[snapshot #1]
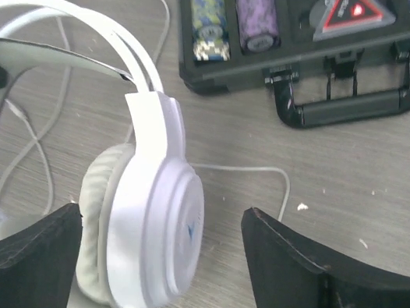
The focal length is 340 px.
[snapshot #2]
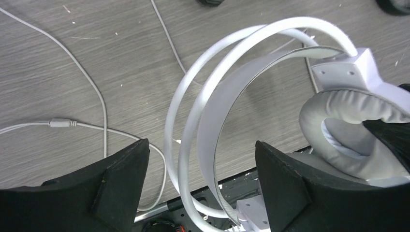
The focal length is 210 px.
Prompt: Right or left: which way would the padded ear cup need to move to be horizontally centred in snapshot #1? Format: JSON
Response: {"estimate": "right"}

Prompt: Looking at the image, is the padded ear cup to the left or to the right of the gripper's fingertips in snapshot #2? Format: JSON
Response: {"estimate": "right"}

